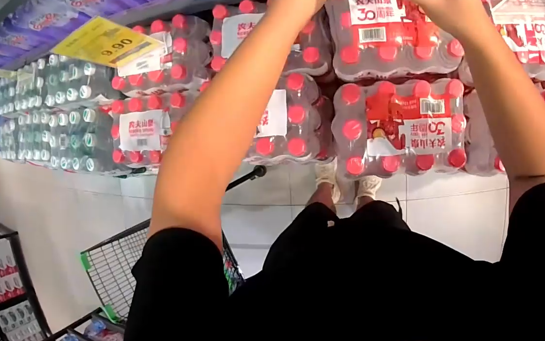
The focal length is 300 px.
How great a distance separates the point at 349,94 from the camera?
0.479 metres

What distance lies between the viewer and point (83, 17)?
0.568 metres

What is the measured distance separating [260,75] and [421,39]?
0.287 m

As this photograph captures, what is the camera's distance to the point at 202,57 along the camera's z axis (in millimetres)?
634

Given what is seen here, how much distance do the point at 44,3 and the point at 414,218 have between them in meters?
1.811

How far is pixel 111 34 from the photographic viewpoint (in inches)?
17.65

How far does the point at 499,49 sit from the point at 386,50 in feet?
0.751

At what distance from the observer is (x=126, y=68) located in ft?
2.045

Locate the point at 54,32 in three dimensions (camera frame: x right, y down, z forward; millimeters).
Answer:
(-653, -361, 629)

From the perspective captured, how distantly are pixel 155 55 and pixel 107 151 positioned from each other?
0.291 meters

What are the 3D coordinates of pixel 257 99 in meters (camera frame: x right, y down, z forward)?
(-0.017, -0.080, 0.332)

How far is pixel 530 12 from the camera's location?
0.345 metres

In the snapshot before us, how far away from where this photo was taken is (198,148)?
307 mm

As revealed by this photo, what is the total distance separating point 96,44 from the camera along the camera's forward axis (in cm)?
47.2

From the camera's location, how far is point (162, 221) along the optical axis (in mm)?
305

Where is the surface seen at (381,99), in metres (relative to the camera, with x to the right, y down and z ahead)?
(0.178, -0.112, 0.456)
